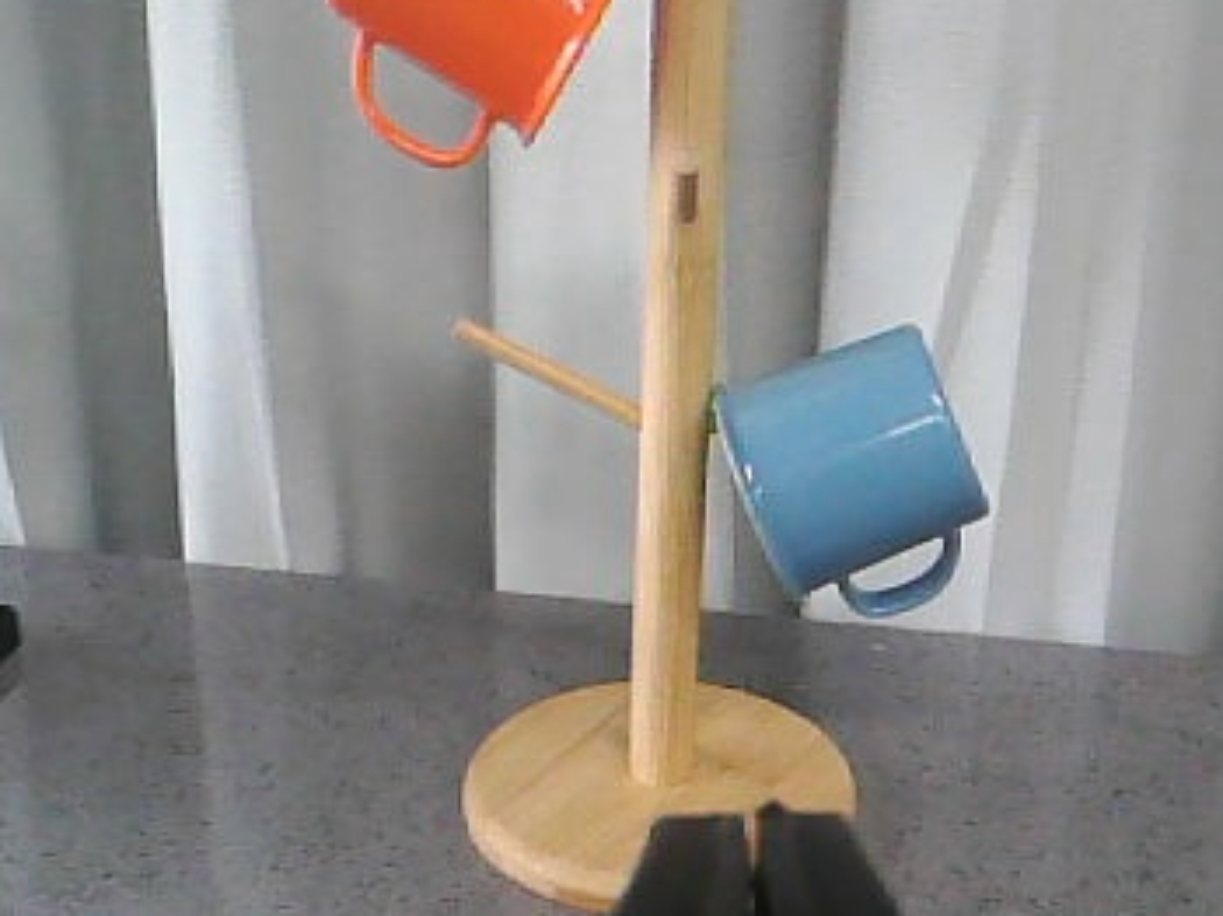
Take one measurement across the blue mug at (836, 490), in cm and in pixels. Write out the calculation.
Real size ≈ 6.8 cm
Opposite edges: (751, 525), (962, 440)
Size in pixels = sqrt((962 - 751)^2 + (525 - 440)^2) = 227 px
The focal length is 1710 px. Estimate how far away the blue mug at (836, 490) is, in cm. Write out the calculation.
Distance from the camera = focal length * real size / size in pixels = 1710 * 6.8 / 227 = 51.2 cm
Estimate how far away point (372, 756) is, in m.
0.60
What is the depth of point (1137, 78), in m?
0.62
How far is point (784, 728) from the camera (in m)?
0.61
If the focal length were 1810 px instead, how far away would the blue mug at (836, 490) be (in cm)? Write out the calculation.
Distance from the camera = focal length * real size / size in pixels = 1810 * 6.8 / 227 = 54.2 cm
